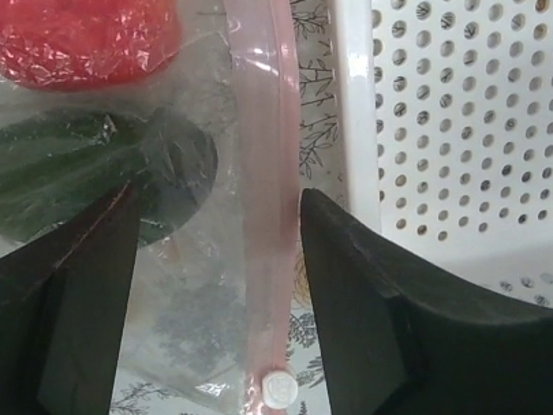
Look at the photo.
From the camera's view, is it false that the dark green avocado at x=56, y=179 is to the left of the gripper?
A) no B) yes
A) no

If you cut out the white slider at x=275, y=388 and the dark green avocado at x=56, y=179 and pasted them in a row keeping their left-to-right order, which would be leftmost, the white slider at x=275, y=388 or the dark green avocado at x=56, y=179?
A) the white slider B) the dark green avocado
B) the dark green avocado

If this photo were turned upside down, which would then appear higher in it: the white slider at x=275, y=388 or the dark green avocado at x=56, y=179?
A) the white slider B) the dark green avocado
A) the white slider

